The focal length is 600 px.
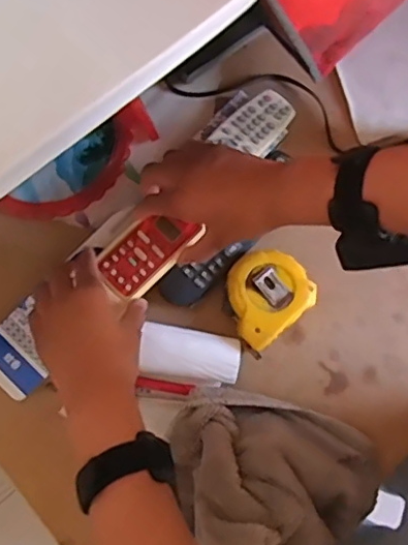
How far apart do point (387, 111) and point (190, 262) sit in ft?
0.910

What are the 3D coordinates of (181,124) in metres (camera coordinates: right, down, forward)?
(-0.024, -0.152, 0.613)

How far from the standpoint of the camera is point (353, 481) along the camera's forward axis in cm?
52.4

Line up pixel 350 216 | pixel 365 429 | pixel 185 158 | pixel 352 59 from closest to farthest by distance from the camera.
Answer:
pixel 350 216 < pixel 185 158 < pixel 365 429 < pixel 352 59

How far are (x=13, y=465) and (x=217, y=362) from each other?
0.204 m

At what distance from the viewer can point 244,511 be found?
0.459 meters

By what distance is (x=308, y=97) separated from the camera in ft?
2.077

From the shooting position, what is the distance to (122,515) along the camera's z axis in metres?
0.370

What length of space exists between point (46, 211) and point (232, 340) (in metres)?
0.221

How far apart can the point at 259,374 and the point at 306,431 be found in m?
0.065

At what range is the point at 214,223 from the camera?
49.3 cm

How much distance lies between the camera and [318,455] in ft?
1.676

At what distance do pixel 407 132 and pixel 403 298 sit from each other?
0.587 ft

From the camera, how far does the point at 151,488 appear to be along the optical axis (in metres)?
0.381

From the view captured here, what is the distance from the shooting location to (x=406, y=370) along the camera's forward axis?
585mm

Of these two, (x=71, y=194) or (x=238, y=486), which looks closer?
(x=238, y=486)

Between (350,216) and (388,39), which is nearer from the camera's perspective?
(350,216)

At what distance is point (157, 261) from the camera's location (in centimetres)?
54.5

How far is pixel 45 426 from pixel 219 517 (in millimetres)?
180

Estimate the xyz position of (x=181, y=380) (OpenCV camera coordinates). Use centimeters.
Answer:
(-2.1, 9.9, 55.1)

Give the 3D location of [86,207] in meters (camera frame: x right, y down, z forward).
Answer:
(-0.118, -0.065, 0.590)

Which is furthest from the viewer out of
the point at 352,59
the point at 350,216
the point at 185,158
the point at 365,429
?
the point at 352,59

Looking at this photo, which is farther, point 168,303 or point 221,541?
point 168,303
